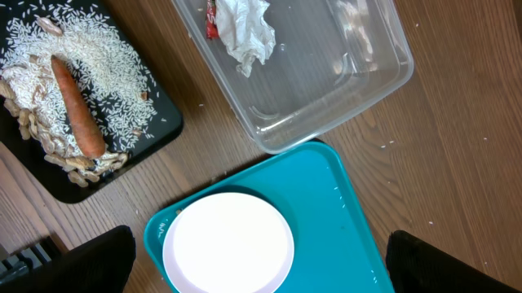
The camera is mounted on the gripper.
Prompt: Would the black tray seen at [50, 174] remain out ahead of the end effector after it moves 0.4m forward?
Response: no

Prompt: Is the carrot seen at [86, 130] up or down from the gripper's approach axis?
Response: down

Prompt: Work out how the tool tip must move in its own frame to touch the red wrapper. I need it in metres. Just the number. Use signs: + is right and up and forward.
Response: [-0.060, 0.054, 0.277]

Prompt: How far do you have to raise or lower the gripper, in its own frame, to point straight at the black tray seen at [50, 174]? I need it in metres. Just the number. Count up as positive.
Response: -0.105

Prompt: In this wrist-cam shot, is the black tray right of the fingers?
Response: no

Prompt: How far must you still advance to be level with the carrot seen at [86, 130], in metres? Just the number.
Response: 0.217

